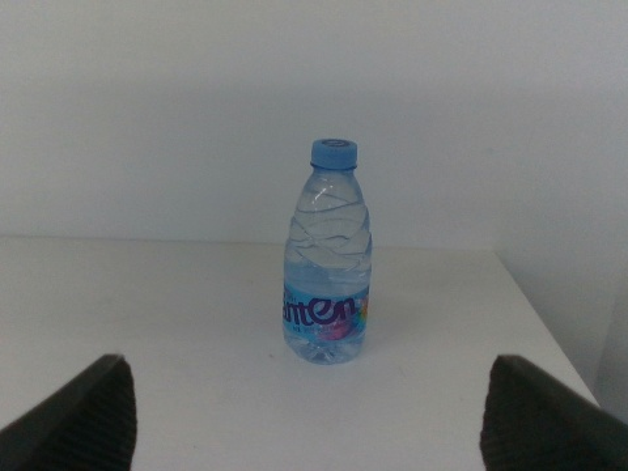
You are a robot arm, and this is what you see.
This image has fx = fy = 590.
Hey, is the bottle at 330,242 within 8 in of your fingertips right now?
No
